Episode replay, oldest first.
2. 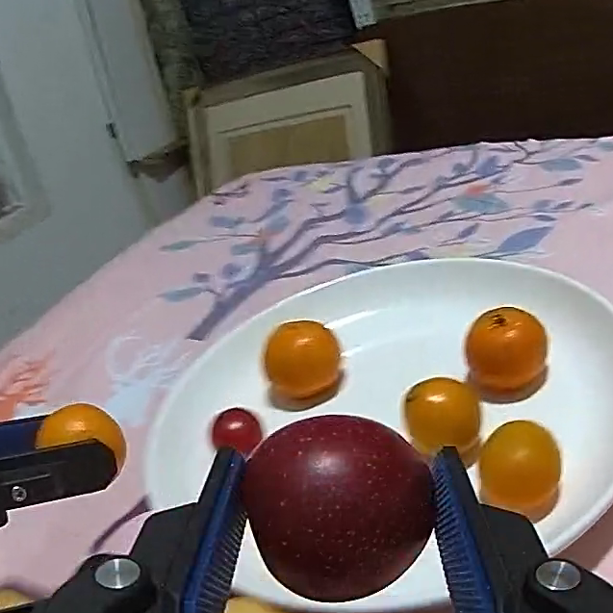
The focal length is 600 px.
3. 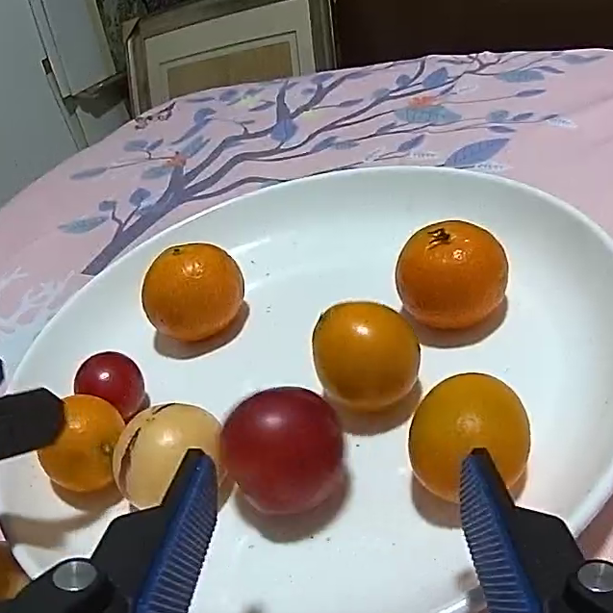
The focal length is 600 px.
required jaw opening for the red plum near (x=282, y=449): 37 mm
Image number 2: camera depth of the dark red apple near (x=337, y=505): 106 mm
